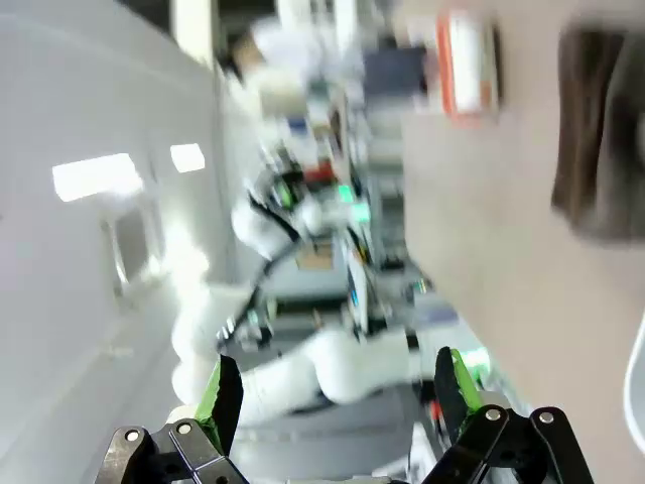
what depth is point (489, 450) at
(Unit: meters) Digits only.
0.077

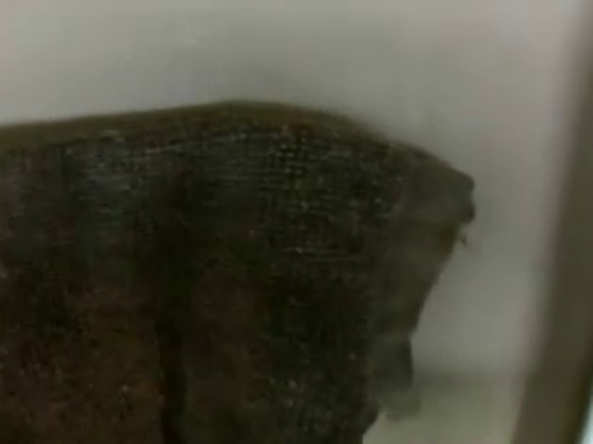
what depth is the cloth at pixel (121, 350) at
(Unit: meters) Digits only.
0.135

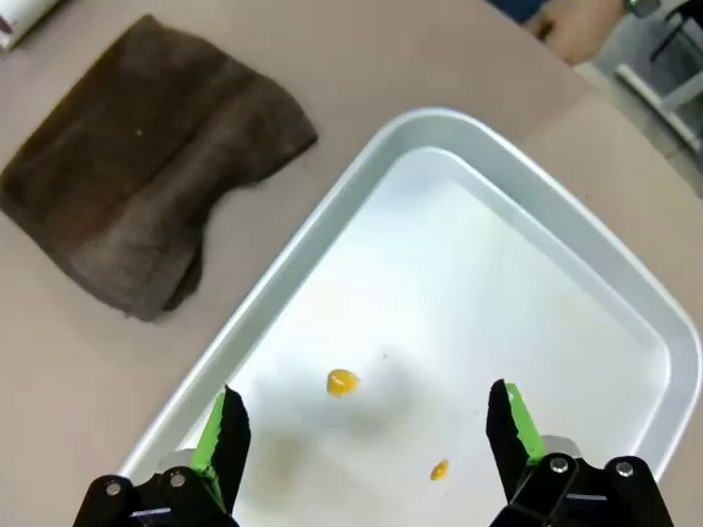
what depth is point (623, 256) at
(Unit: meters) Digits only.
0.265

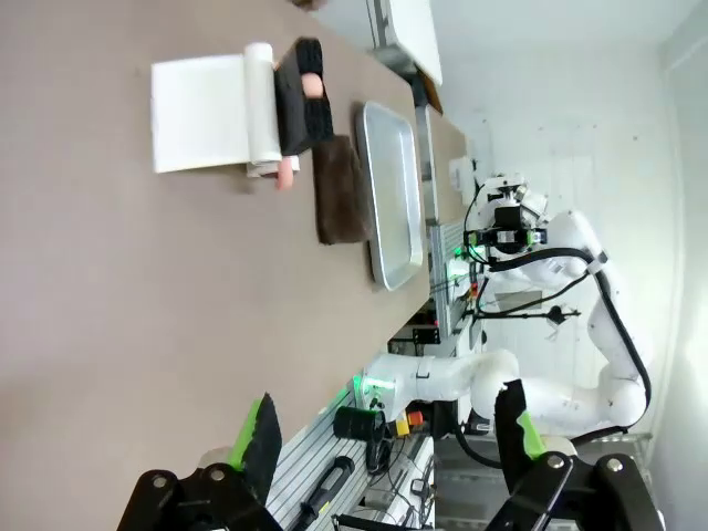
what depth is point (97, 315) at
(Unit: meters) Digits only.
0.260

